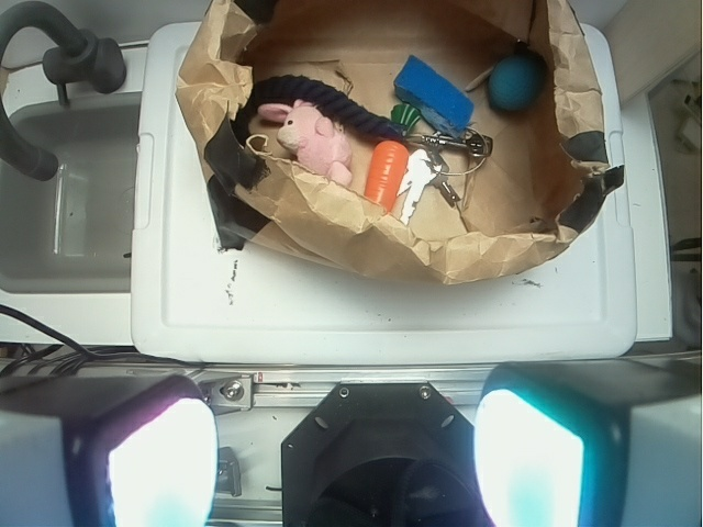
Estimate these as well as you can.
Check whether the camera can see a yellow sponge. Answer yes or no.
no
